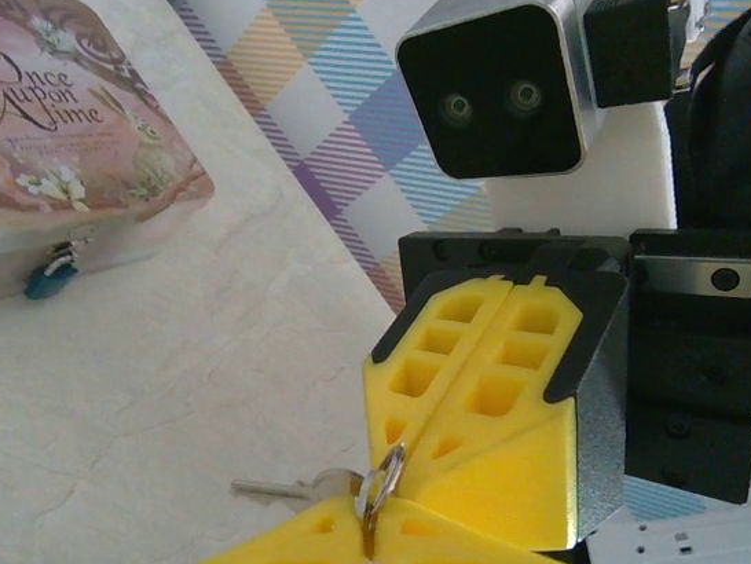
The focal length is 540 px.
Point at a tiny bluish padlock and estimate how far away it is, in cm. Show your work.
Location: (48, 281)
Endpoints: (24, 295), (73, 266)
Apparent size = √((73 - 24)² + (295 - 266)²) = 57 px
Real size ≈ 3.5 cm
Depth = focal length · real size / apparent size = 540 · 3.5 / 57 = 33.2 cm
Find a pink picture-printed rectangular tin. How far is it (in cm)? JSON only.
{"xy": [58, 143], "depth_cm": 31.9}
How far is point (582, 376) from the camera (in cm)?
10.2
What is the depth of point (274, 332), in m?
0.508
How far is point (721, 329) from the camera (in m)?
0.132
